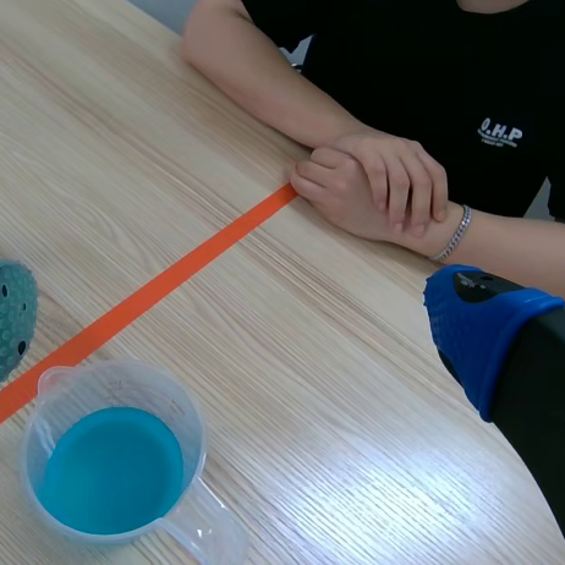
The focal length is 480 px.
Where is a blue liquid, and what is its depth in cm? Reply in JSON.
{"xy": [114, 472], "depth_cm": 29.9}
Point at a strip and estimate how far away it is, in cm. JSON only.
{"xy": [16, 394], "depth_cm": 33.2}
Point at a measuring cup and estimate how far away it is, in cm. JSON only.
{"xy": [70, 393], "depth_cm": 27.3}
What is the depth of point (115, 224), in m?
0.44
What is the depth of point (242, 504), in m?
0.33
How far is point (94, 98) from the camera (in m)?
0.55
